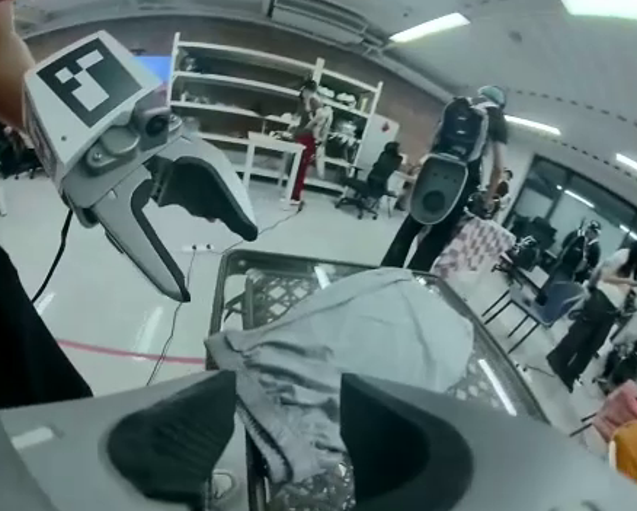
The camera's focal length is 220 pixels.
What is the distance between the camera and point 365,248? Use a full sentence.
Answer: The estimated depth of point 365,248 from the camera is 247 cm.
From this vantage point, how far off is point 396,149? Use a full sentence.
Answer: The camera is separated from point 396,149 by 308 cm.
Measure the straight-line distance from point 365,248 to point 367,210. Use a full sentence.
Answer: Point 367,210 lies at a distance from point 365,248 of about 127 cm.
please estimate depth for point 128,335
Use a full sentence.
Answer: Seen from the camera, point 128,335 lies at a depth of 82 cm.
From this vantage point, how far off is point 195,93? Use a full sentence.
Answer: Point 195,93 has a depth from the camera of 266 cm.
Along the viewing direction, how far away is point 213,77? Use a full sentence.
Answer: The estimated depth of point 213,77 from the camera is 235 cm.
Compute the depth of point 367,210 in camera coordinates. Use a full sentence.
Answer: The range from the camera to point 367,210 is 353 cm.
